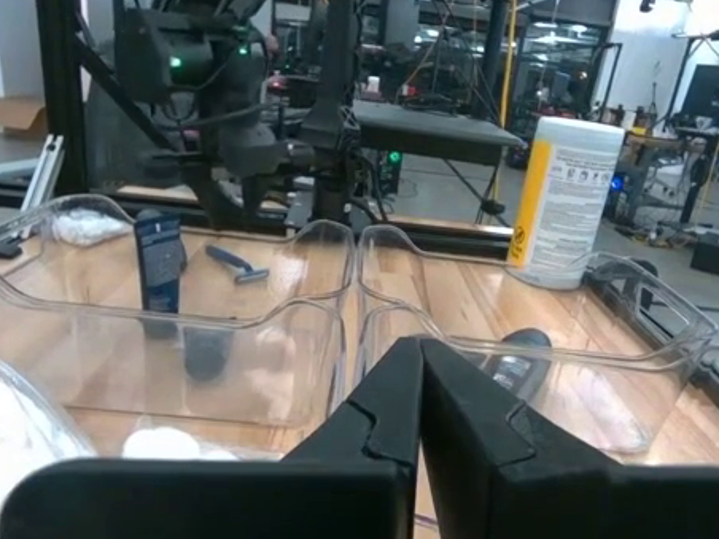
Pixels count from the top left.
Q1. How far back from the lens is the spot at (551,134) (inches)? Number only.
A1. 25.0

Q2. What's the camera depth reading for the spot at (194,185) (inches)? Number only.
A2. 20.4

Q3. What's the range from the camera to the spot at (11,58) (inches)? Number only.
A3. 172.2

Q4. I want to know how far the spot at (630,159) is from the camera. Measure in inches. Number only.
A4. 178.1

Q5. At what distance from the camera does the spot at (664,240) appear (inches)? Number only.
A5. 181.9

